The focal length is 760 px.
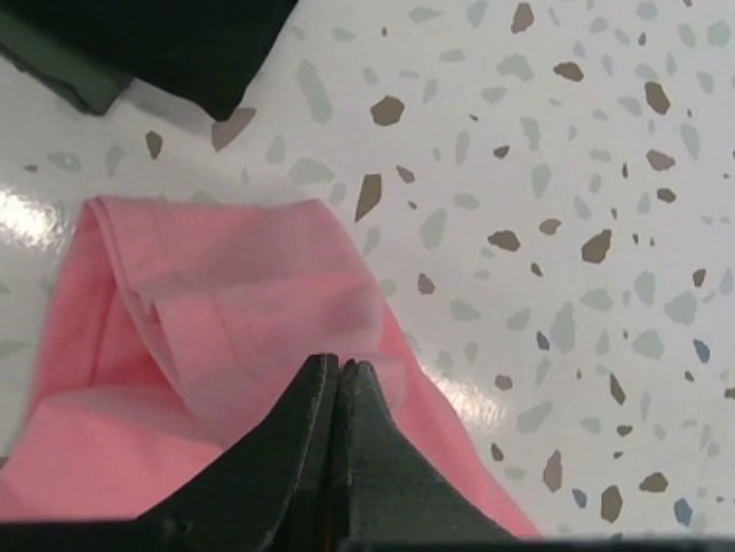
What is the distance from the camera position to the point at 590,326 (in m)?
0.411

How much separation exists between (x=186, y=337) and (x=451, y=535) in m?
0.220

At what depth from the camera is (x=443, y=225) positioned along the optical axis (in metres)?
0.385

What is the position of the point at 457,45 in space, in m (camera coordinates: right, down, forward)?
(0.048, -0.123, 0.396)

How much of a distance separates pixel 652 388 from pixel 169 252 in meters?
0.275

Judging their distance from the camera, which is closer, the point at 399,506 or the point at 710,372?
the point at 399,506

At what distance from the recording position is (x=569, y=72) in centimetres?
42.0

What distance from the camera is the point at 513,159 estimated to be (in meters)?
0.402

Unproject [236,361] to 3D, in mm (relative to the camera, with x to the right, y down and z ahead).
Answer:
(-49, 32, 285)

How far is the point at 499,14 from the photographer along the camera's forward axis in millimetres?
407

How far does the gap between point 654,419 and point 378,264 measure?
0.606 ft

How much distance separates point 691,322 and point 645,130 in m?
0.115

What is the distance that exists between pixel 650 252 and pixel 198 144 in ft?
0.850

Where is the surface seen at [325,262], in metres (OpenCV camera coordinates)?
(-0.017, -0.006, 0.319)

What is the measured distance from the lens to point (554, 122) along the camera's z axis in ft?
1.356

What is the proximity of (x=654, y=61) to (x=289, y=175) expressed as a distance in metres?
0.239

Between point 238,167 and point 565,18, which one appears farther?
point 565,18

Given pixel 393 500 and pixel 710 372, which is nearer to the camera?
pixel 393 500

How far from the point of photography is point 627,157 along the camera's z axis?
0.429 meters

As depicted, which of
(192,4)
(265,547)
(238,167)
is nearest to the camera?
(265,547)

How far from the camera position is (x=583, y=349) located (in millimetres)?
408

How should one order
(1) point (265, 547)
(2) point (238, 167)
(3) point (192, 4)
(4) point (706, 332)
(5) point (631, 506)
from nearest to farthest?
(1) point (265, 547), (3) point (192, 4), (2) point (238, 167), (5) point (631, 506), (4) point (706, 332)

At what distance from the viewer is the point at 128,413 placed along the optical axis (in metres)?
0.315
